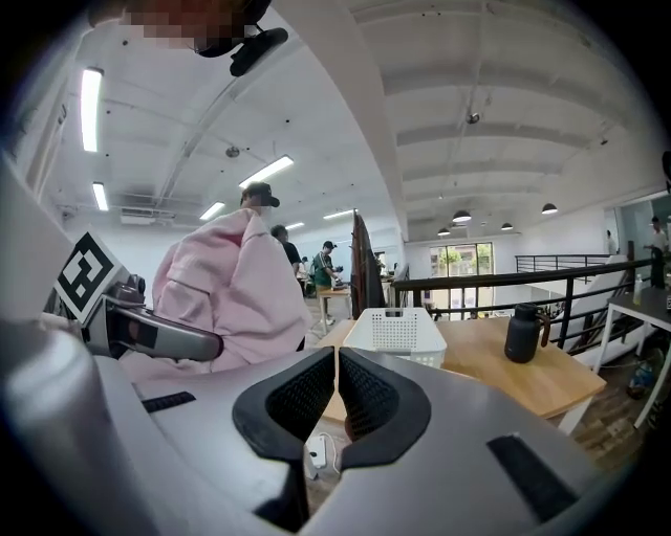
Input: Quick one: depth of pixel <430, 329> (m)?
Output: About 0.44 metres.
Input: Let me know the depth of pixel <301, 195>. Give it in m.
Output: About 4.76 metres.
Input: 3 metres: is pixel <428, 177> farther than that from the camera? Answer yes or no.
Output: Yes.
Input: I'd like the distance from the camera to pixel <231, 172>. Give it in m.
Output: About 2.93 metres.
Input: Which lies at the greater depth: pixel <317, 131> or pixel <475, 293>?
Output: Pixel <475, 293>.
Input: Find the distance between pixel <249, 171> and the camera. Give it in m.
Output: About 3.07 metres.
